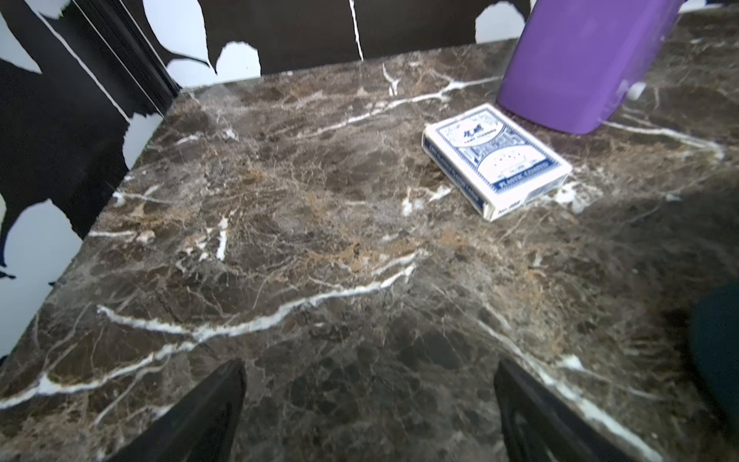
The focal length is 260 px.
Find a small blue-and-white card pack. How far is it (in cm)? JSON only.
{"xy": [499, 164], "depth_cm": 18.9}
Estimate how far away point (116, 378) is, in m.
0.158
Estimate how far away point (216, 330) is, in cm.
16.7
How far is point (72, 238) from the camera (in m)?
0.265
